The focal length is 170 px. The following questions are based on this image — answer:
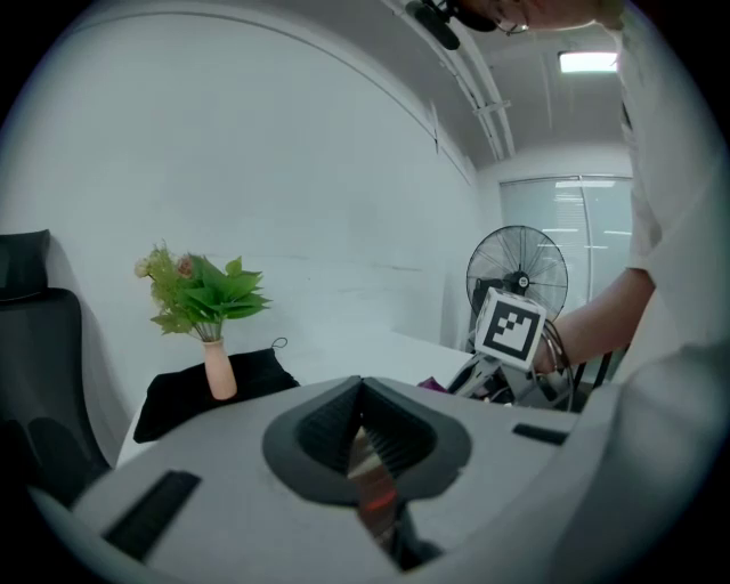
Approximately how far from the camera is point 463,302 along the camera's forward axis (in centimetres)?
160.4

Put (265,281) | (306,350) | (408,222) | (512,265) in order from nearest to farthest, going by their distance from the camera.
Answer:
1. (265,281)
2. (306,350)
3. (408,222)
4. (512,265)

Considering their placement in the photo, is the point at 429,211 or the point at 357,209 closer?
the point at 357,209

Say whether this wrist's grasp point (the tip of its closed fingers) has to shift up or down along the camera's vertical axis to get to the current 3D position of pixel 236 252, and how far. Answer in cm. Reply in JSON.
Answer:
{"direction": "up", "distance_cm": 15.6}

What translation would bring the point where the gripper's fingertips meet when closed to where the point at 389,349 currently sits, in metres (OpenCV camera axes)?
(0.081, 0.158, 0.494)

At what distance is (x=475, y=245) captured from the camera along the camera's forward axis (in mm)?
1761

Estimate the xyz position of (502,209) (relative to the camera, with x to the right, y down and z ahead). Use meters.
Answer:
(1.843, -1.110, 1.816)

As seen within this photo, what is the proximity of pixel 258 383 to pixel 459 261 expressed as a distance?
1.604 metres

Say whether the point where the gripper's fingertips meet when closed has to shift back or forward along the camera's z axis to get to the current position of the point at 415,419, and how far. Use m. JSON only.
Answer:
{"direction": "back", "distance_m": 0.054}

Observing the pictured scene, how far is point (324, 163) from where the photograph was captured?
0.516m

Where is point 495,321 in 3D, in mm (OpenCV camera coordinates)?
(134, 30, 151)

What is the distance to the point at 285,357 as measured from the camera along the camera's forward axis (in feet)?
1.609

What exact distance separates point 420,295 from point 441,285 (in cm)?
31.6

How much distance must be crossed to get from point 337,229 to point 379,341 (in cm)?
46.1

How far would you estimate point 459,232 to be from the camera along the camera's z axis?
1380 millimetres

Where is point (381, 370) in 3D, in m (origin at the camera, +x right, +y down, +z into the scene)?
(0.046, 0.222, 0.460)

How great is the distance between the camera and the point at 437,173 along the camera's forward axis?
1.080 metres

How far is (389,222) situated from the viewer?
75.4cm

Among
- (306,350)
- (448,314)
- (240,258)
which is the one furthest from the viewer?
(448,314)

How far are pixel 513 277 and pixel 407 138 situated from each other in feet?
3.839

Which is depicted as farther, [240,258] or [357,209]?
[357,209]

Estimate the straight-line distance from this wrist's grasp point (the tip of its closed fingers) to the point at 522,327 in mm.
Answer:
153

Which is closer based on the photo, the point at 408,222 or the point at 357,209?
the point at 357,209

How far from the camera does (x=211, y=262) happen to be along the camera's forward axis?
0.344 metres

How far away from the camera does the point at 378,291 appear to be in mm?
741

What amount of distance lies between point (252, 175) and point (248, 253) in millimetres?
228

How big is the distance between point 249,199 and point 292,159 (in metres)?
0.198
